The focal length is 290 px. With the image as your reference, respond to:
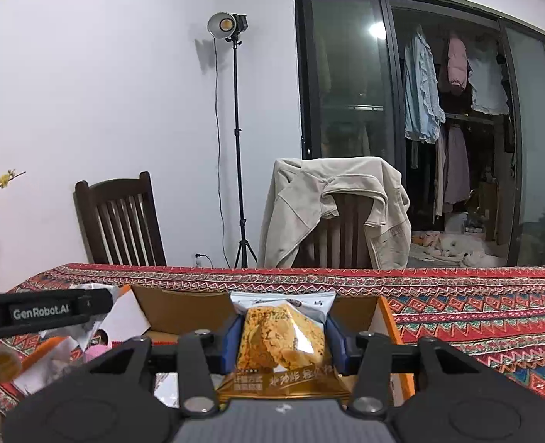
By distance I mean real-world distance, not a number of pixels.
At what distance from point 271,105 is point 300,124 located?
0.740 ft

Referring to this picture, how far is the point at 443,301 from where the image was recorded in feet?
1.261

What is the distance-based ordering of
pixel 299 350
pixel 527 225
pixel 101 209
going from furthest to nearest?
1. pixel 527 225
2. pixel 101 209
3. pixel 299 350

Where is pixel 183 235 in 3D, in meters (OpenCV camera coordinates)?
(-0.454, 0.063, 1.417)

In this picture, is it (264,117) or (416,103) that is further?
(416,103)

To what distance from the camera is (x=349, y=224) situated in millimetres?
1070

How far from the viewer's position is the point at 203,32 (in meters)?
1.542

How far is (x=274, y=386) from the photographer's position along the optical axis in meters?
0.100

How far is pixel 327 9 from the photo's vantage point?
163.1 centimetres

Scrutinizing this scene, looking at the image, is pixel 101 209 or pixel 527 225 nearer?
pixel 101 209

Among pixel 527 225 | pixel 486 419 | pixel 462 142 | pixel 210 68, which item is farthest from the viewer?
pixel 462 142

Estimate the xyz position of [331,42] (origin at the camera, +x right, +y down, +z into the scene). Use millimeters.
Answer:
(389, -1269, 1700)

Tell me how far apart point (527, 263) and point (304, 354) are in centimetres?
273.5

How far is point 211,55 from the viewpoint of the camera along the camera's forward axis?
160.4 cm

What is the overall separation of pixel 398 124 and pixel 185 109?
4.324 feet

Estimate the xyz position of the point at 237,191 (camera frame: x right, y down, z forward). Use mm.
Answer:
(-216, -188, 1771)

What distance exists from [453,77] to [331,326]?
2.654 metres

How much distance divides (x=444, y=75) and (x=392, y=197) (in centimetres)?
198.0

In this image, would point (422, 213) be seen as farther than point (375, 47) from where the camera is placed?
Yes

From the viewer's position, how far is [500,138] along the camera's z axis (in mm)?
2696

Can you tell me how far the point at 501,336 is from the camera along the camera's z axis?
10.58 inches

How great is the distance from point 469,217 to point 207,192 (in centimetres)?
319.7

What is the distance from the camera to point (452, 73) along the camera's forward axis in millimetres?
1864
